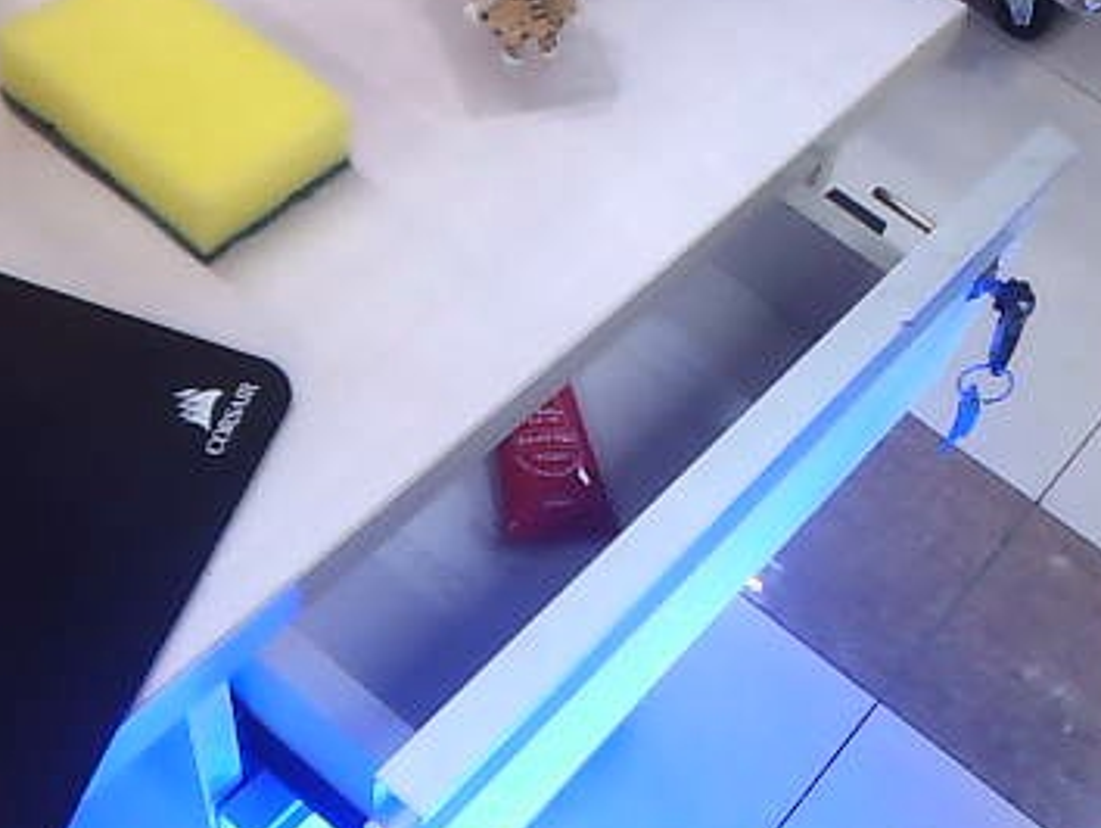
Question: To grab the drawer at pixel (x=769, y=337), should the gripper move toward the left or right side of the image?
Answer: right

Question: Moving the sponge away from the photo's centre by pulling: which side is the puller on, right or left?
Answer: left

